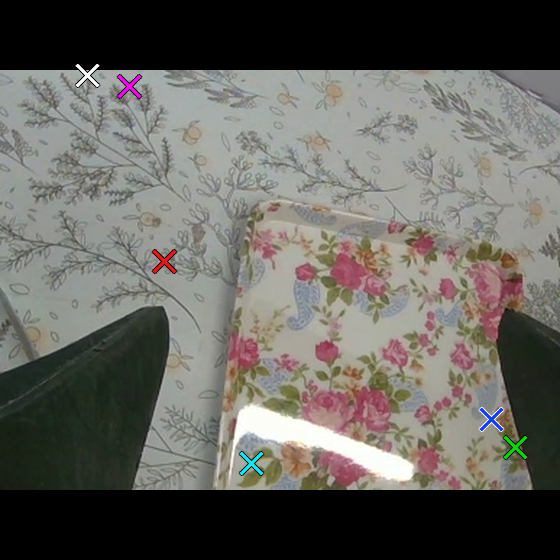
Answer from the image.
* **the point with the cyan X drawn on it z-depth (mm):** 343
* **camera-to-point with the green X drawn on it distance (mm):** 393
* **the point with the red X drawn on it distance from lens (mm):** 361
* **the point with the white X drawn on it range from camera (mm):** 378
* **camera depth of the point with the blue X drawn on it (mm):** 393
